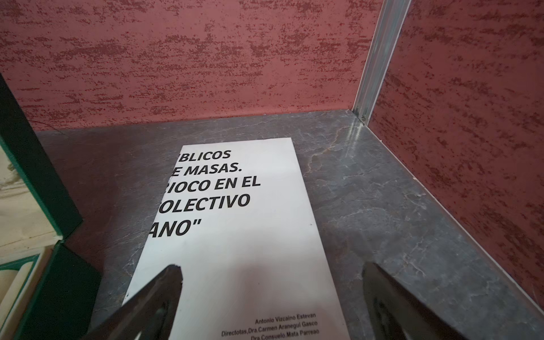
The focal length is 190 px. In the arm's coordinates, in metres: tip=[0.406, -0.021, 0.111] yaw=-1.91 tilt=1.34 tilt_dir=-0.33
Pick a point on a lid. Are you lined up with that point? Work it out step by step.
Lid: pixel (42, 215)
Spot straight below the gripper: (271, 313)
Error right in the picture ~ -0.183 m
Error up in the picture ~ 0.051 m
Picture right, in the arm's axes = (cos(yaw), sin(yaw)) = (cos(-1.91), sin(-1.91)) = (-0.333, -0.943)
Picture up, in the arm's axes = (-sin(yaw), cos(yaw)) = (0.943, -0.333)
Move = error right * picture right + error up * picture up = -0.183 * (-0.333, -0.943) + 0.051 * (0.943, -0.333) = (0.109, 0.156) m
Target = tip + move = (0.406, -0.021) + (0.109, 0.156) = (0.515, 0.135) m
Distance to move = sqrt(0.109**2 + 0.156**2) = 0.190 m
Lined up (within 0.02 m)? 0.190 >= 0.02, so no
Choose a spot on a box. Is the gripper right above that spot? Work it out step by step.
Box: pixel (50, 282)
Spot straight below the gripper: (271, 313)
Error right in the picture ~ -0.155 m
Error up in the picture ~ 0.011 m
Picture right, in the arm's axes = (cos(yaw), sin(yaw)) = (cos(-1.91), sin(-1.91)) = (-0.333, -0.943)
Picture up, in the arm's axes = (-sin(yaw), cos(yaw)) = (0.943, -0.333)
Move = error right * picture right + error up * picture up = -0.155 * (-0.333, -0.943) + 0.011 * (0.943, -0.333) = (0.062, 0.143) m
Target = tip + move = (0.406, -0.021) + (0.062, 0.143) = (0.468, 0.122) m
Distance to move = sqrt(0.062**2 + 0.143**2) = 0.156 m
Lined up (within 0.02 m)? 0.156 >= 0.02, so no
